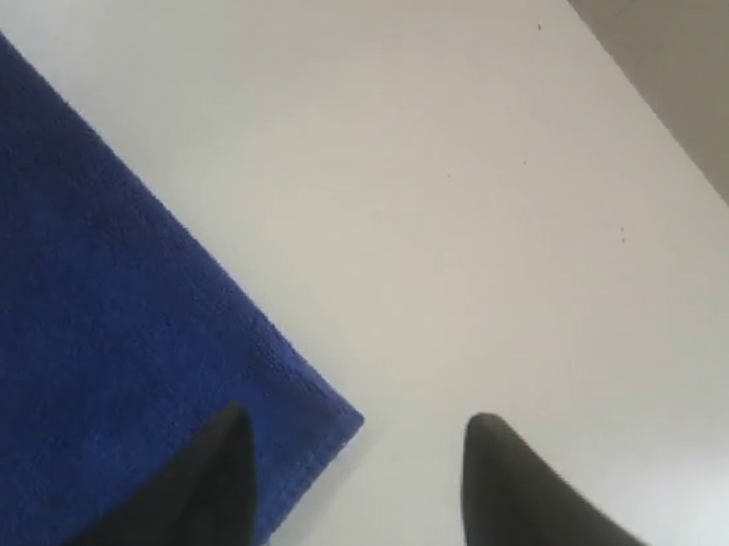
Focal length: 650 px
[INFO] the towel seen at (99, 336) L/R: left
[INFO] the towel seen at (99, 336) depth value (millimeters): 181
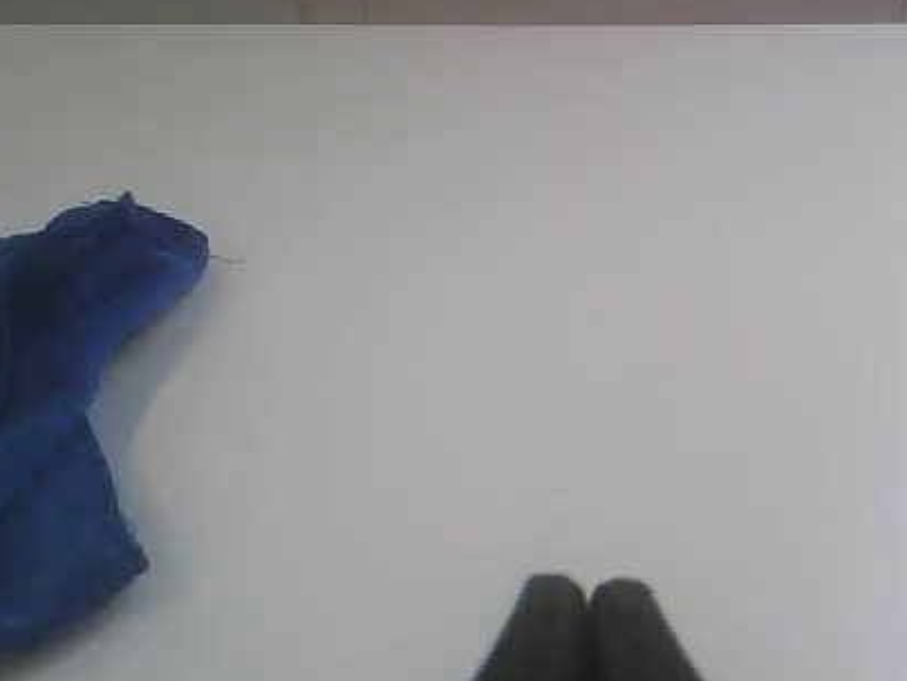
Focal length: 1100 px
[INFO] the towel seen at (1, 540) L/R: left
[INFO] the towel seen at (1, 540) depth value (millimeters): 332
